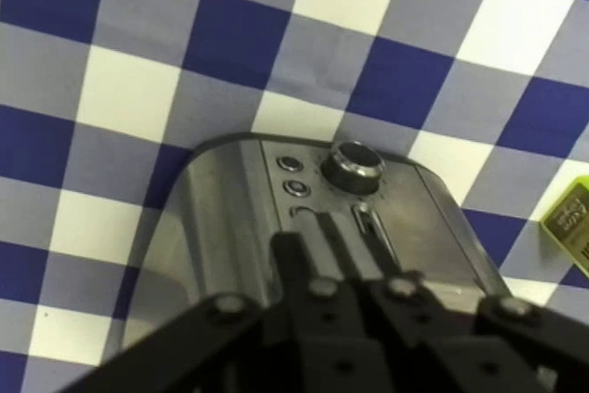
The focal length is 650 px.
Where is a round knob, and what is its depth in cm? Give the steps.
Location: (352, 168)
Edge pixels: (329, 155), (379, 182)
Size in the image = sqrt((379 - 329)^2 + (182 - 155)^2) = 57 px
Real size ≈ 2.5 cm
Depth = focal length * real size / size in the image = 650 * 2.5 / 57 = 28.5 cm
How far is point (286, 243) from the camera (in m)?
0.16
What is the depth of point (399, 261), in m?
0.26
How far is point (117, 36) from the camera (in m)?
0.31
